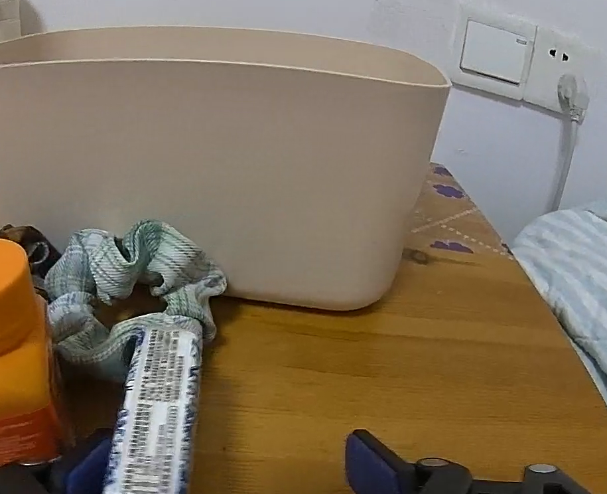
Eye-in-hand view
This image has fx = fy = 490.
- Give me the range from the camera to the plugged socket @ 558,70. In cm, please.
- 46.2 centimeters
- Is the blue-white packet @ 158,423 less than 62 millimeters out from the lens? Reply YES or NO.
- NO
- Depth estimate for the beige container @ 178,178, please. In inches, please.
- 7.9 inches
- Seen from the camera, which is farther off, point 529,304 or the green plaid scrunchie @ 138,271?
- point 529,304
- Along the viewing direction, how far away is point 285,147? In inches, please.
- 7.6 inches
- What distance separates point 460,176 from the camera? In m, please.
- 0.522 meters
